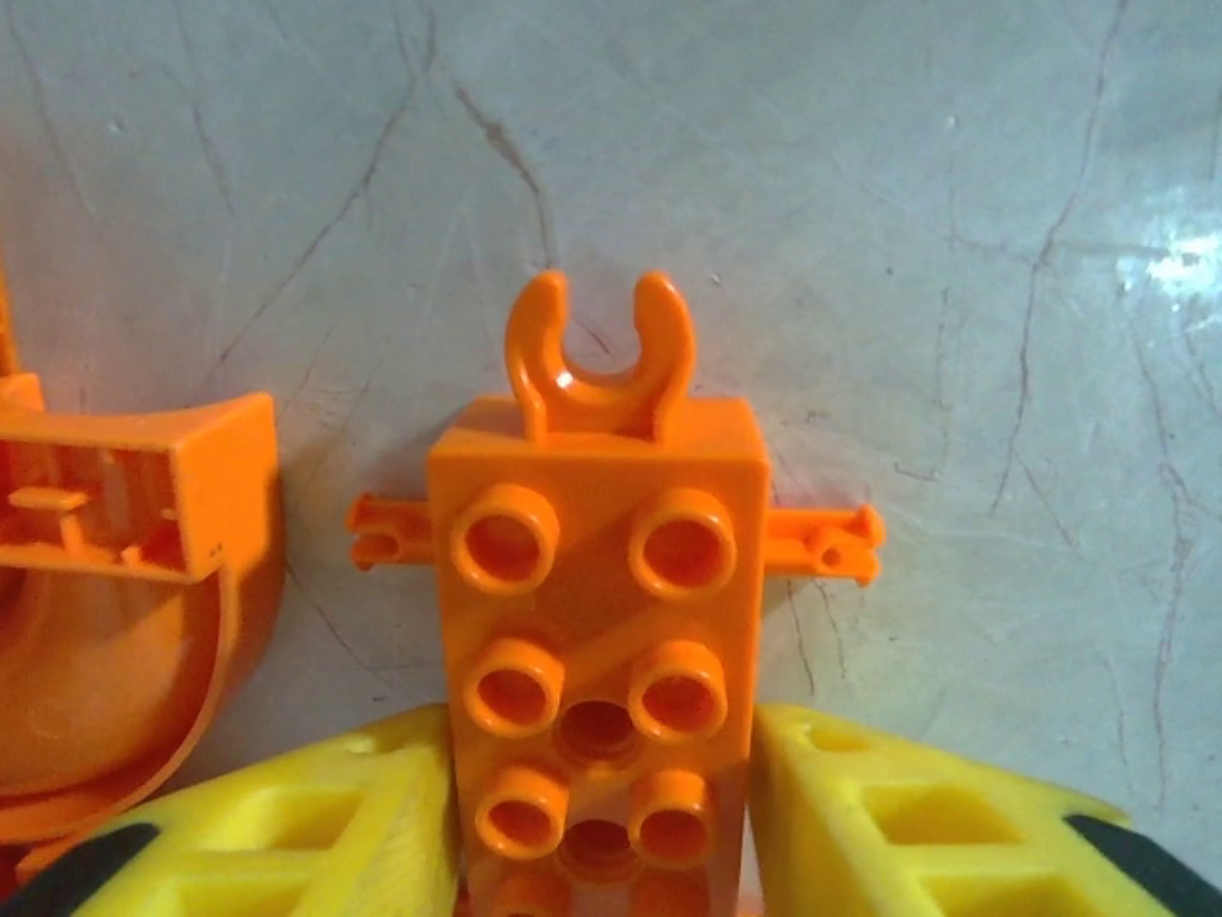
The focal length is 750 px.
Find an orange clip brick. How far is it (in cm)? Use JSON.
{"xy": [596, 633], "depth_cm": 7.5}
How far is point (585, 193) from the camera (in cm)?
7.8
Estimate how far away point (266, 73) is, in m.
0.08
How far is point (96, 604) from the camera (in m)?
0.08
